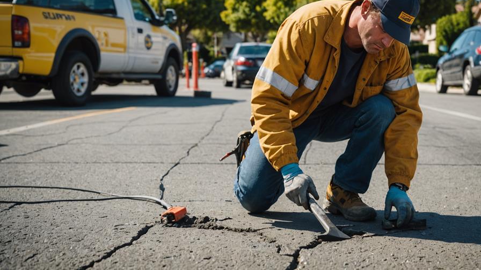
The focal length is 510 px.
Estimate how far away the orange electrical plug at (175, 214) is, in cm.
263.5
